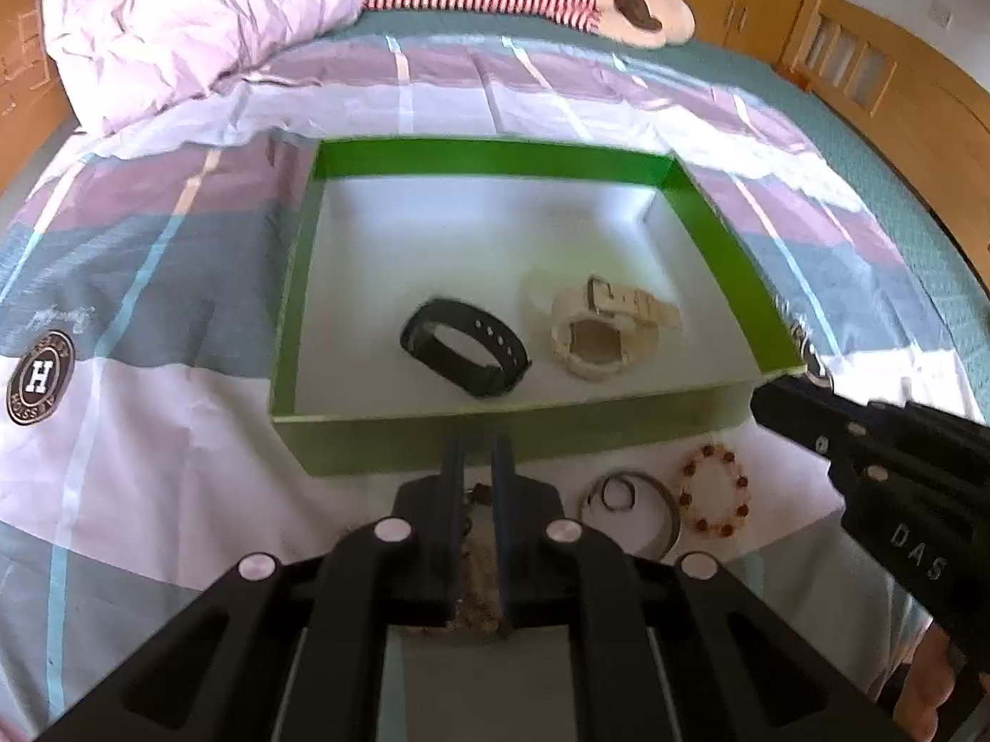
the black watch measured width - 0.065 m.
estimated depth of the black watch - 0.248 m.
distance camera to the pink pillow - 0.389 m.
